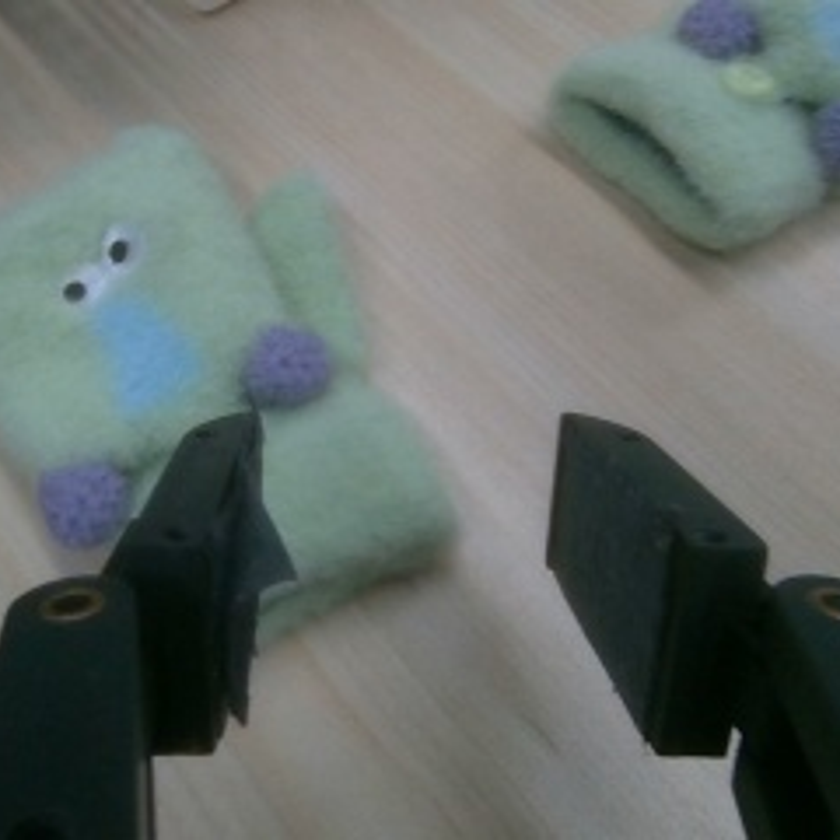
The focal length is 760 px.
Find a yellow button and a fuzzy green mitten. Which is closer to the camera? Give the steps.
Yellow button: at (750, 78), depth ≈ 16.7 cm
Fuzzy green mitten: at (131, 313), depth ≈ 14.2 cm
Compare the depths: 14.2 < 16.7
Closer to the camera: fuzzy green mitten
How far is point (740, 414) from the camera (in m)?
0.150
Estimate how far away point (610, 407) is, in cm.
15.3
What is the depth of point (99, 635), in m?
0.062
